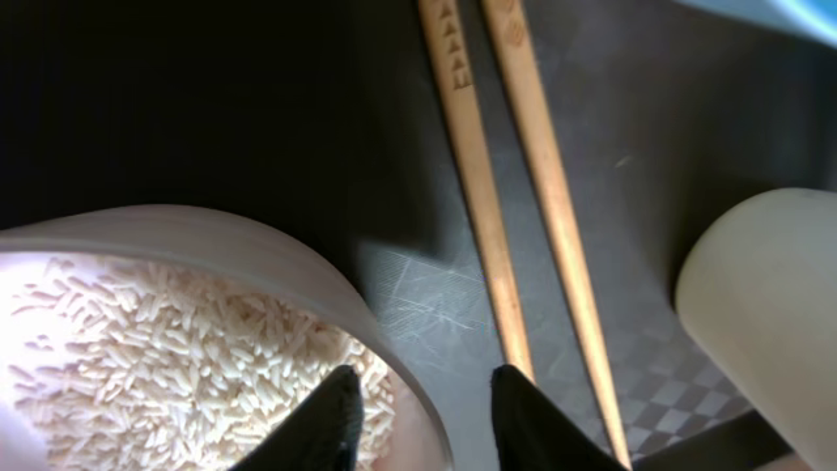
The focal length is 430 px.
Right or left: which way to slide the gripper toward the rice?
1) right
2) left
2
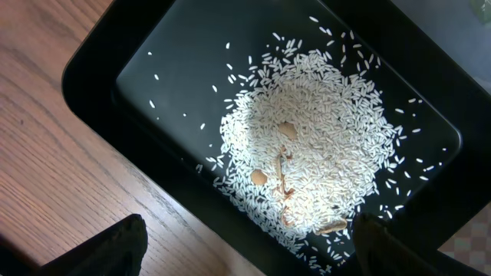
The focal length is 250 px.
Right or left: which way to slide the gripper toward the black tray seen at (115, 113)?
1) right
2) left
2
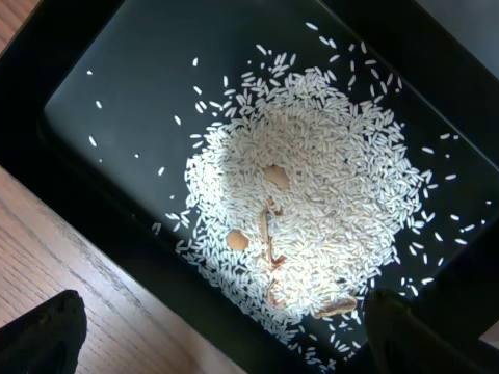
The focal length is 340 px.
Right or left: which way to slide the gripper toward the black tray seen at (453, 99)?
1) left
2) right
2
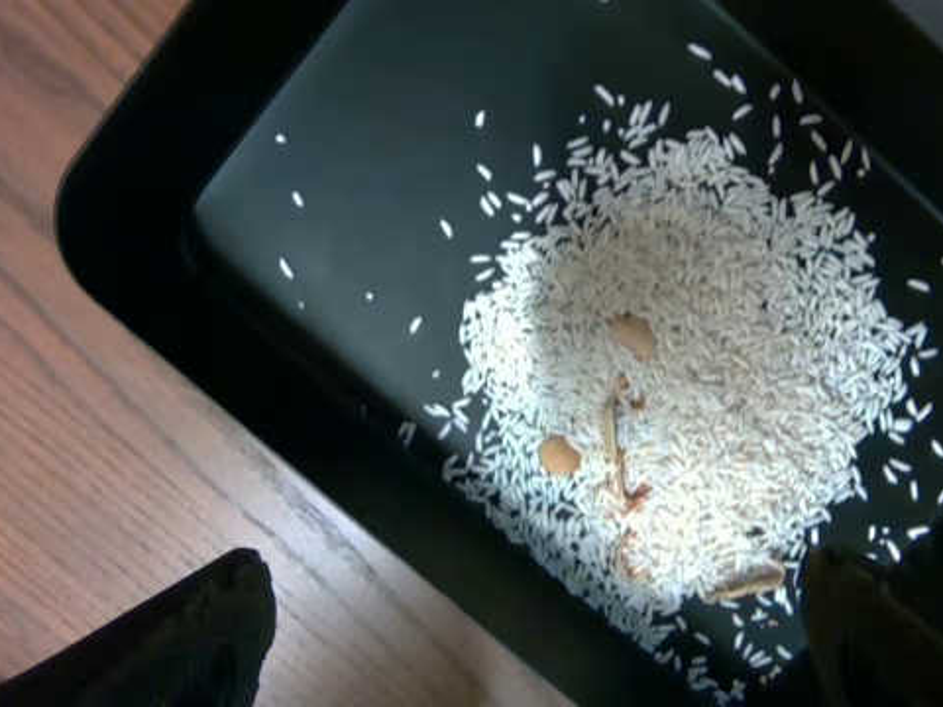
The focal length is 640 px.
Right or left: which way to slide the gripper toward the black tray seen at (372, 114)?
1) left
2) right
1
